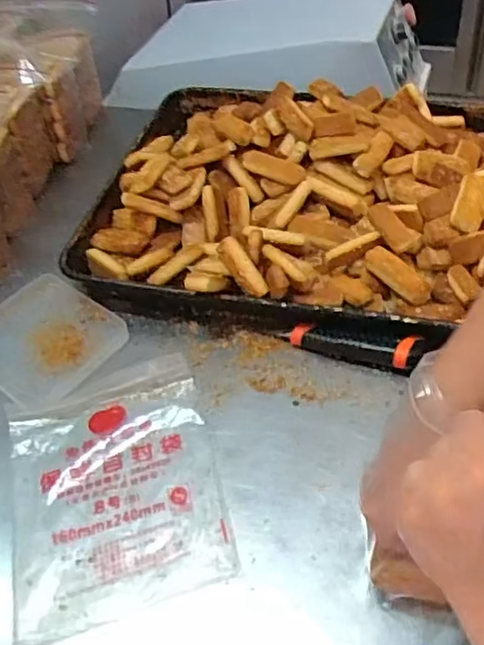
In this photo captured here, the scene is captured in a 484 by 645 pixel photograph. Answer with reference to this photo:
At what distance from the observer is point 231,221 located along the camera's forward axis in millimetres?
744

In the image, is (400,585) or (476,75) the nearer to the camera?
(400,585)

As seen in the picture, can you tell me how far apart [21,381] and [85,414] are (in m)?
0.084

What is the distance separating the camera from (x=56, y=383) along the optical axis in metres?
0.657

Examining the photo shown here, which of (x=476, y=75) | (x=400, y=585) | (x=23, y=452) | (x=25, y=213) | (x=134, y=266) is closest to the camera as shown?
(x=400, y=585)

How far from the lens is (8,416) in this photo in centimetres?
63.4

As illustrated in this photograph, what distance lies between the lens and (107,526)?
0.558 metres

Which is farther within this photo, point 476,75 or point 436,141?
point 476,75

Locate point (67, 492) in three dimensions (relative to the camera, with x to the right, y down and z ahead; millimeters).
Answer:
(-151, 148, 581)

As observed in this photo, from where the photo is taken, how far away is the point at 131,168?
79.2 cm

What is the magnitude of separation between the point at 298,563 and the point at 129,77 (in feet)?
2.984

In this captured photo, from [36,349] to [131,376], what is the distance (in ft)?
0.400

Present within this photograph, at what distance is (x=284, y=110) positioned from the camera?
2.528 feet

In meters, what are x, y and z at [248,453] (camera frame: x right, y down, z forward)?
(0.007, 0.118, 0.585)

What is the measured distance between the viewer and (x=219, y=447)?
59.2 centimetres

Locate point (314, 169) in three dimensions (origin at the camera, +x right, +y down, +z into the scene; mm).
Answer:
(89, -188, 753)

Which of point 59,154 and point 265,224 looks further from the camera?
point 59,154

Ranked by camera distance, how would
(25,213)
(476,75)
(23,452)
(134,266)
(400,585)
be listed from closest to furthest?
(400,585) < (23,452) < (134,266) < (25,213) < (476,75)

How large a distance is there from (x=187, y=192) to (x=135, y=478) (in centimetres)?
32.4

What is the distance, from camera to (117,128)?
1011mm

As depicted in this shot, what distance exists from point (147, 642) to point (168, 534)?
0.260 feet

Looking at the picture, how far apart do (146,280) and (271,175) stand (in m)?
0.200

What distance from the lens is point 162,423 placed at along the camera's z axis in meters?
0.617
